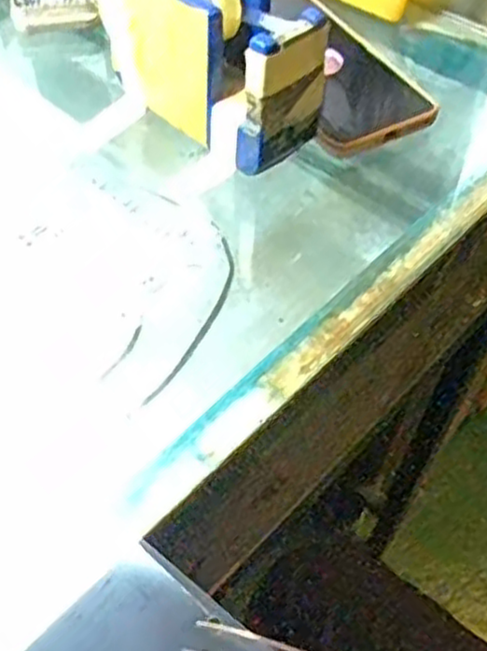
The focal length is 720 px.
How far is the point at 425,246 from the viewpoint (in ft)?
1.291

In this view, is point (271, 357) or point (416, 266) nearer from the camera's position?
point (271, 357)

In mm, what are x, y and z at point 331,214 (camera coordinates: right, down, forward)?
(77, -97, 651)

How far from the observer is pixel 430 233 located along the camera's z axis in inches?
15.69

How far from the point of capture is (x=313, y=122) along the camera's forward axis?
0.416 m

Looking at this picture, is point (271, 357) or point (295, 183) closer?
point (271, 357)

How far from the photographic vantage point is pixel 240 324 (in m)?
0.575

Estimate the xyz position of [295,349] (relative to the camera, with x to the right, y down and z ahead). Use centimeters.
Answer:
(2.5, 1.2, 34.6)

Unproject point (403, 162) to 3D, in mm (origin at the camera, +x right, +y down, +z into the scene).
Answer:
(146, -148, 684)

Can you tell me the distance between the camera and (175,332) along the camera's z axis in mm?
579

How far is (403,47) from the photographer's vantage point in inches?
22.32

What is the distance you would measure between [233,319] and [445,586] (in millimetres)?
744

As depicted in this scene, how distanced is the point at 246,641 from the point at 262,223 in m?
0.443

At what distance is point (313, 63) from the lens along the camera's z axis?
381 millimetres

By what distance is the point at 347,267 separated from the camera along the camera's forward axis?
0.622 metres

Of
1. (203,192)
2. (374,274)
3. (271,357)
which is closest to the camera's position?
(271,357)

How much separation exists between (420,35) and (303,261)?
0.613ft

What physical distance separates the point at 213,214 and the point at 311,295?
4.33 inches

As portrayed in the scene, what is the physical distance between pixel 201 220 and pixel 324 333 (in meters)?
0.281

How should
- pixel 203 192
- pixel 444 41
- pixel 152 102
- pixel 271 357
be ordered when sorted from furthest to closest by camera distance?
pixel 203 192 → pixel 444 41 → pixel 152 102 → pixel 271 357

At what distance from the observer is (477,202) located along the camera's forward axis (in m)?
0.416

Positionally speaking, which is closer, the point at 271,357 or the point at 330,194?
the point at 271,357

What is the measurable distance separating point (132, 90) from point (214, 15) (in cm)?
9.4
